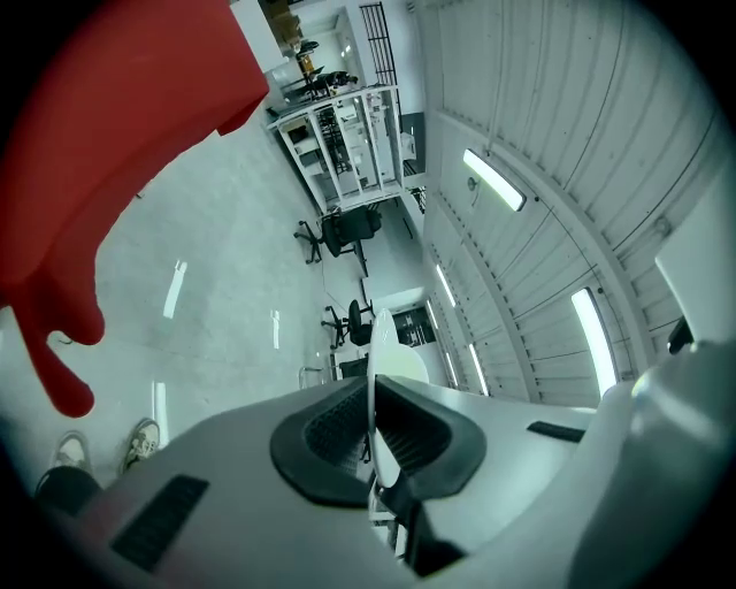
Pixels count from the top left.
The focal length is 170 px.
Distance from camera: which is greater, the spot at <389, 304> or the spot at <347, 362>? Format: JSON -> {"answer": "spot at <389, 304>"}
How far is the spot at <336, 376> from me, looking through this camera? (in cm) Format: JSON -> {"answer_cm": 221}
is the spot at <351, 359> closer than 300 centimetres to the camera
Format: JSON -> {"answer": true}
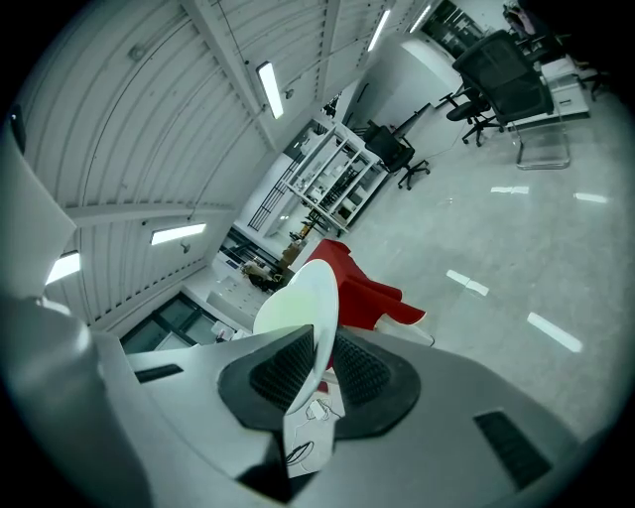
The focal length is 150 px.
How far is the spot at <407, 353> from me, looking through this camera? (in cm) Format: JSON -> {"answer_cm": 6}
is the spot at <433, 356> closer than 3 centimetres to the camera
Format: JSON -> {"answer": false}
